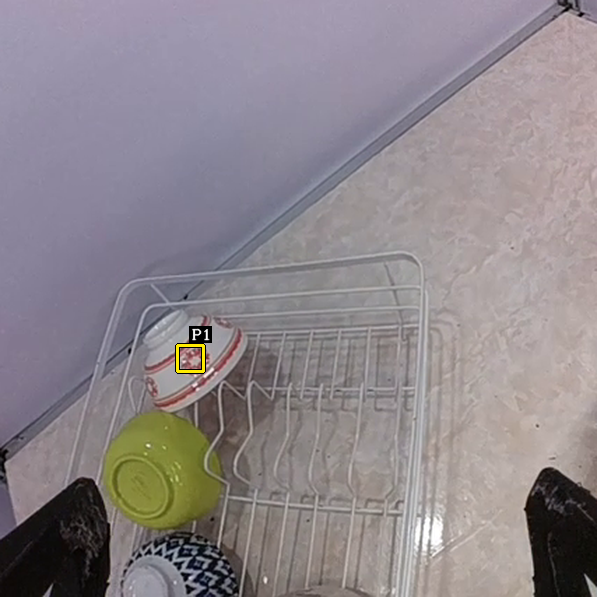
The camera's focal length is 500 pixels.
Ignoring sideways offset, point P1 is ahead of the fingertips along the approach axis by 27 centimetres.
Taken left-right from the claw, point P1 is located 10 centimetres to the left.
